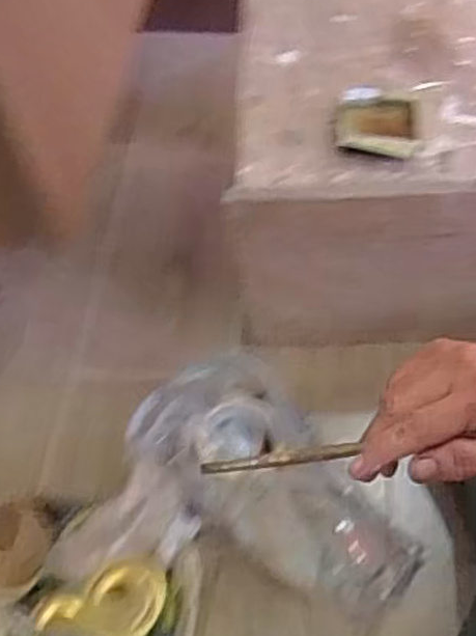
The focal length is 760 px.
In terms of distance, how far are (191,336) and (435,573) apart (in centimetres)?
42.0

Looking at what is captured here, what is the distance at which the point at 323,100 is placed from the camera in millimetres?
801

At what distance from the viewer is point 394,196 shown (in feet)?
2.442

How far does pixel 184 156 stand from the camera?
1.238 metres

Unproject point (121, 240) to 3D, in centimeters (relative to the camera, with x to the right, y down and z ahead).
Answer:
(-17.5, -12.4, 119.8)

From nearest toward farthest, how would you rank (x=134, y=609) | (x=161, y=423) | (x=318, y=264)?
(x=134, y=609), (x=161, y=423), (x=318, y=264)

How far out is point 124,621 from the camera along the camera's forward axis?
705 mm

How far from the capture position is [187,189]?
4.074ft

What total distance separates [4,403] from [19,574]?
255 millimetres

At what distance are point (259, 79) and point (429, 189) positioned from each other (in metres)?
0.234

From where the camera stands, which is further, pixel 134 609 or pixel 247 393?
pixel 247 393

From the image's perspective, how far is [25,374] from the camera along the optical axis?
1011 millimetres

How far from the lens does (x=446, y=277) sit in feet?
2.880

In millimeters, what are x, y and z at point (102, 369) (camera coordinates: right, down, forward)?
(-171, 62, 1025)

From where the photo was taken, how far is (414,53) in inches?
32.74

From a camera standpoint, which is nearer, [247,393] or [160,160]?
[247,393]

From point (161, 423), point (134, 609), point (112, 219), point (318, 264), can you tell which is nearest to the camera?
point (134, 609)

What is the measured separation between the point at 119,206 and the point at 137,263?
0.220 metres

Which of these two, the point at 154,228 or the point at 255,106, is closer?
the point at 255,106

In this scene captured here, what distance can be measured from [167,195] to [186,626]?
0.682 metres

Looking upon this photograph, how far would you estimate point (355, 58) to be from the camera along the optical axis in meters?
0.832

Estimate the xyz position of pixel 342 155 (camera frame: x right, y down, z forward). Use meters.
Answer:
(0.105, -0.164, 0.740)

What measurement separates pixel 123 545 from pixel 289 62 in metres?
0.531
